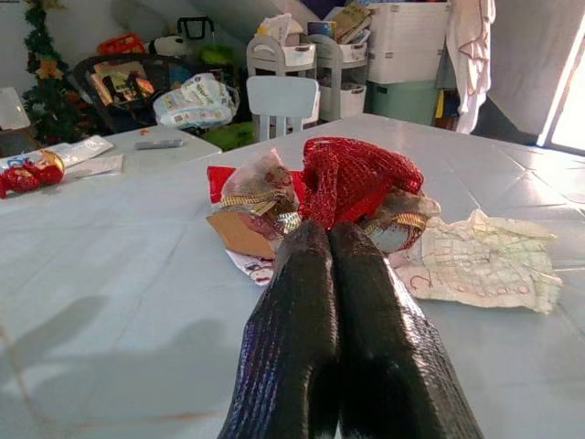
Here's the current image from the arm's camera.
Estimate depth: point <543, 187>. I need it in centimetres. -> 49.6 centimetres
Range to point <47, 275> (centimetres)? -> 33.1 centimetres
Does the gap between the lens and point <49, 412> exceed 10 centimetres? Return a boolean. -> true
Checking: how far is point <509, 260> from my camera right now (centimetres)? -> 32.1 centimetres
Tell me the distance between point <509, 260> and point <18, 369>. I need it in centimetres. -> 38.0 centimetres
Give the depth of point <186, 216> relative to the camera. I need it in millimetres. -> 423 millimetres
